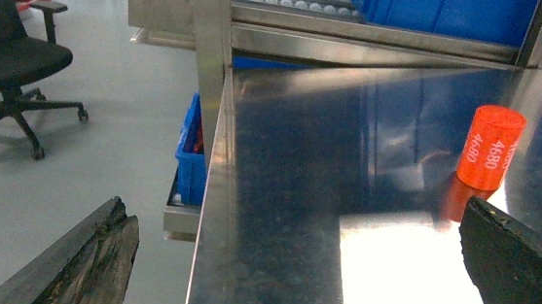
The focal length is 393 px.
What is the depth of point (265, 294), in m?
0.317
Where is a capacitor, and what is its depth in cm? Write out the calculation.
Location: (490, 149)
Opposite edges: (472, 188), (505, 107)
Size in pixels = √((505 - 472)² + (188 - 107)²) = 87 px
Physical size ≈ 9.4 cm
Distance = focal length · physical size / size in pixels = 393 · 9.4 / 87 = 42.5 cm
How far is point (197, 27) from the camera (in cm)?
69.0
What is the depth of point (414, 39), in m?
0.763
